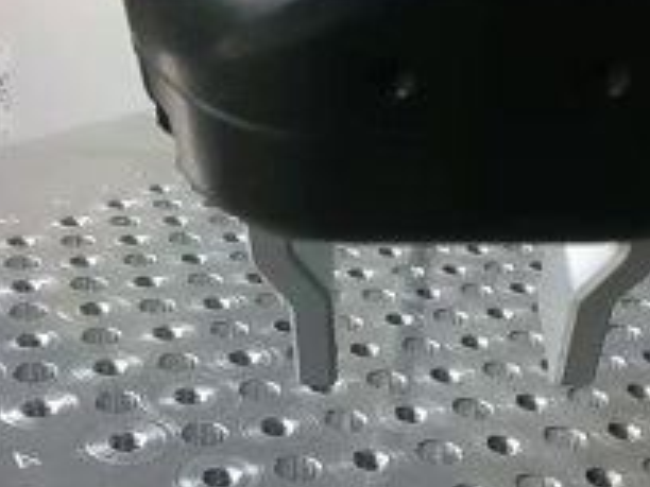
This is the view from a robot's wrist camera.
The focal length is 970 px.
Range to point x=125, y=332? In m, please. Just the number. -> 0.218
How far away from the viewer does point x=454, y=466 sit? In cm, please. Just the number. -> 17.9
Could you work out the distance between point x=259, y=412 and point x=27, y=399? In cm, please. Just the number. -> 4.5
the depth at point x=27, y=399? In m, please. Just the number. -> 0.188
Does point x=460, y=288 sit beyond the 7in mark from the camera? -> Yep
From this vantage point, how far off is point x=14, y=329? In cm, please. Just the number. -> 21.4
